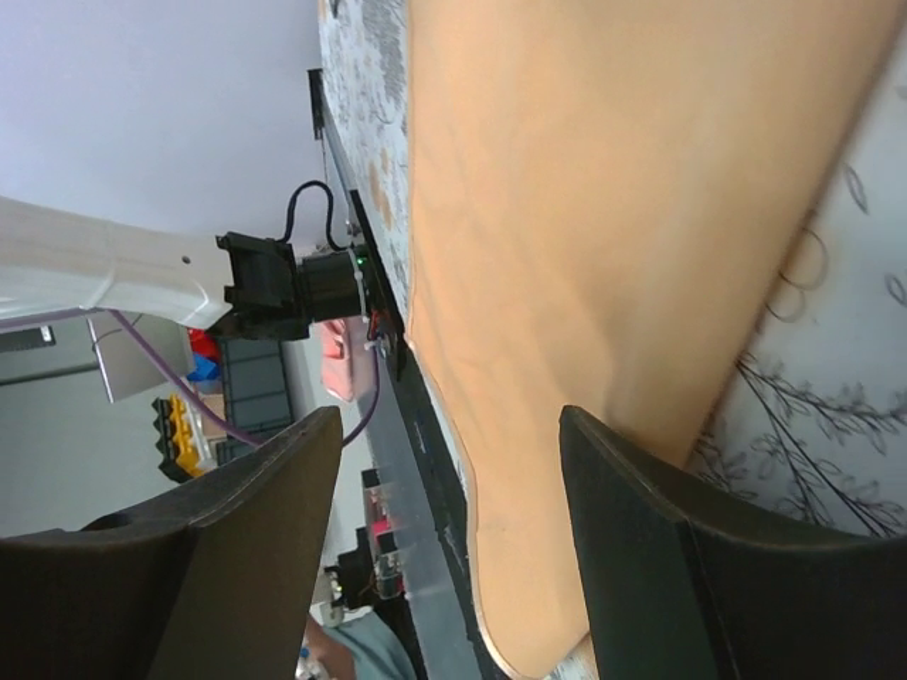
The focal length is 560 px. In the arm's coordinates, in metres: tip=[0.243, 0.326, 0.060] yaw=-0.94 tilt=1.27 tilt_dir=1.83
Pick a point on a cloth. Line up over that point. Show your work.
Cloth: at (621, 159)
Spot straight below the gripper: (597, 388)
Error right in the picture: about -0.002 m
Error up in the picture: about 0.063 m
Picture right, in the arm's axes = (cos(yaw), sin(yaw)) = (cos(-0.94), sin(-0.94)) = (0.590, -0.808)
Picture up, in the arm's axes = (-sin(yaw), cos(yaw)) = (0.808, 0.590)
Move = error right * picture right + error up * picture up = -0.002 * (0.590, -0.808) + 0.063 * (0.808, 0.590) = (0.050, 0.039) m
New position = tip + move = (0.243, 0.326) + (0.050, 0.039) = (0.293, 0.365) m
Length of the move = sqrt(0.050^2 + 0.039^2) = 0.063 m
Lined up before the move (within 0.02 m)? 0.063 >= 0.02, so no
